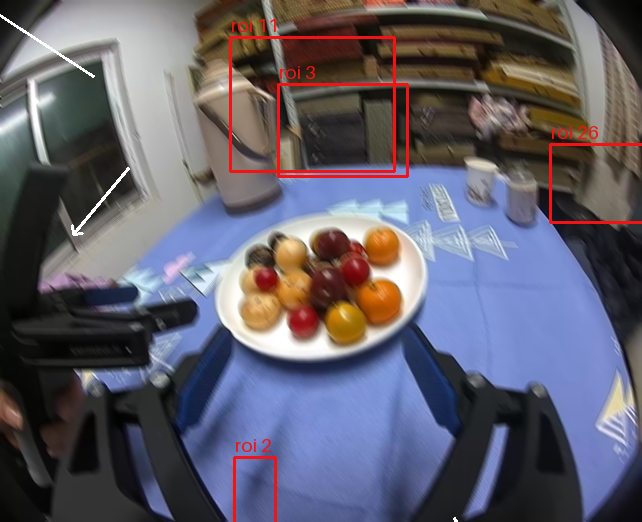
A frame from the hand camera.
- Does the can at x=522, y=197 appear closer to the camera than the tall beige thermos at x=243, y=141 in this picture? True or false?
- true
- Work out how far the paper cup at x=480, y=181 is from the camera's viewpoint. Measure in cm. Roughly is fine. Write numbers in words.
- thirty-nine centimetres
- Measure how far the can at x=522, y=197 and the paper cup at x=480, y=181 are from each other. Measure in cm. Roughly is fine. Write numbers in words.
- ten centimetres
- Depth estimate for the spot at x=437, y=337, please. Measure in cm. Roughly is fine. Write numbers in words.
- twenty-two centimetres
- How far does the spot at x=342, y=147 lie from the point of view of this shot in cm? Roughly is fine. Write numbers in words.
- one hundred thirty-seven centimetres
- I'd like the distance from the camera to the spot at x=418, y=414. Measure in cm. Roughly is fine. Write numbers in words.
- seventeen centimetres
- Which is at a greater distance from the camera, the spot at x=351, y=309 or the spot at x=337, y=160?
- the spot at x=337, y=160
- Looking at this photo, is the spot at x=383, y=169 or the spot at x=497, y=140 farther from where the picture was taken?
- the spot at x=497, y=140
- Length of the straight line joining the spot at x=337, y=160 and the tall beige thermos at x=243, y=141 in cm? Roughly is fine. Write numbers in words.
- one hundred seven centimetres
